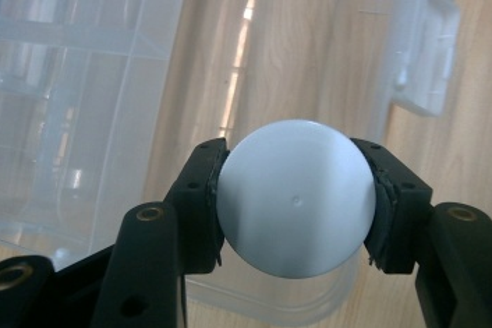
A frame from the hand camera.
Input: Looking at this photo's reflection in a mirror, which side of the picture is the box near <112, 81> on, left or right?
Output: right
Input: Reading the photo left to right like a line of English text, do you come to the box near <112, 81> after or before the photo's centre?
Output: before
